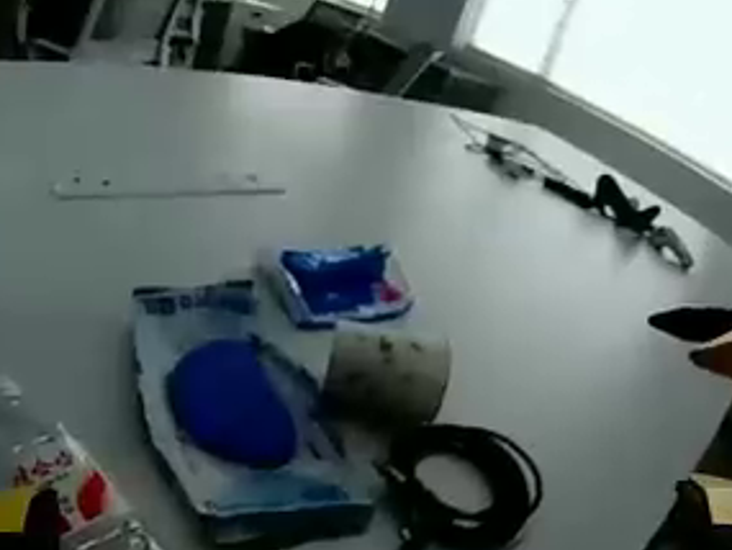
Question: Does the width of the paper cup exceed 10 centimetres? Answer in JSON.
Answer: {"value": false}

